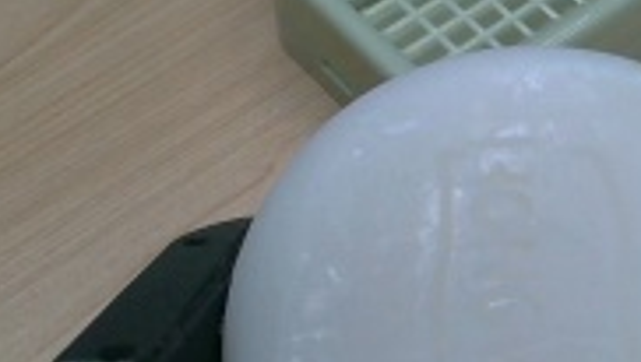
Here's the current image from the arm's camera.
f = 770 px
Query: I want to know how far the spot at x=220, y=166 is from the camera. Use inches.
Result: 8.3 inches.
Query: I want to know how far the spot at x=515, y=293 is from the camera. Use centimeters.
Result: 6.8 centimeters.
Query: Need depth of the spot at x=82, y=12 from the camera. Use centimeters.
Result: 24.6 centimeters.
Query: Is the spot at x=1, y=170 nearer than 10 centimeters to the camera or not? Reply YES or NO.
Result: NO.
